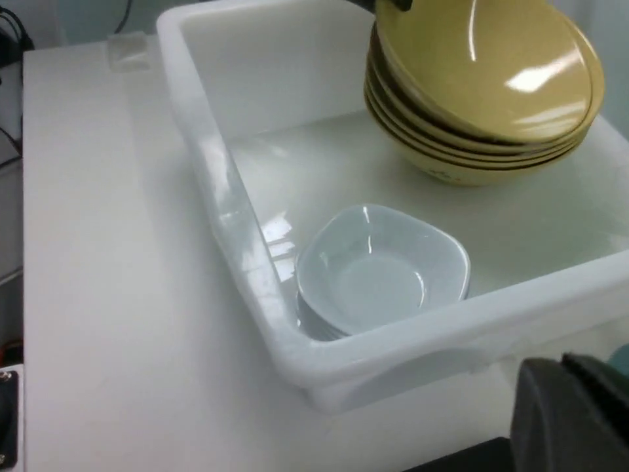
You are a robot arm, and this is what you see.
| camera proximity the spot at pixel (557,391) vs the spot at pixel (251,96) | the spot at pixel (557,391) |
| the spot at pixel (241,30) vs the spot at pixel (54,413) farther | the spot at pixel (241,30) |
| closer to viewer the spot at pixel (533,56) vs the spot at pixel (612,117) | the spot at pixel (533,56) |
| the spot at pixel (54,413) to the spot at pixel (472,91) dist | 0.45 m |
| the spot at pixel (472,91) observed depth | 0.55 m |
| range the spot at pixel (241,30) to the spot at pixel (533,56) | 0.28 m |
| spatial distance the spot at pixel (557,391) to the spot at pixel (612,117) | 0.67 m |
